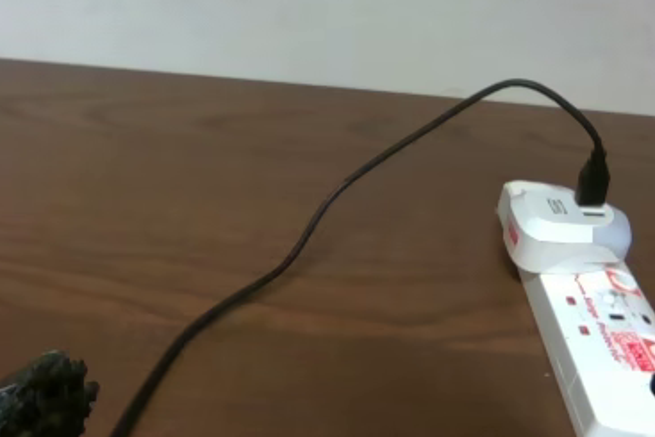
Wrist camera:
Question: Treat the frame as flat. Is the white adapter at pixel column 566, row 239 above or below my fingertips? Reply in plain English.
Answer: The white adapter at pixel column 566, row 239 appears above the fingertips in the frame.

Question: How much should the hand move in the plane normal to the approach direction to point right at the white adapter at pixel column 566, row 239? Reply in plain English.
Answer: The alignment correction needed for the white adapter at pixel column 566, row 239 in the end effector's frame is 0.121m right and 0.097m down.

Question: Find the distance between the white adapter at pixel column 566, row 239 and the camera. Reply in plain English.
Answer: The white adapter at pixel column 566, row 239 lies at roughly 0.327m from the camera.

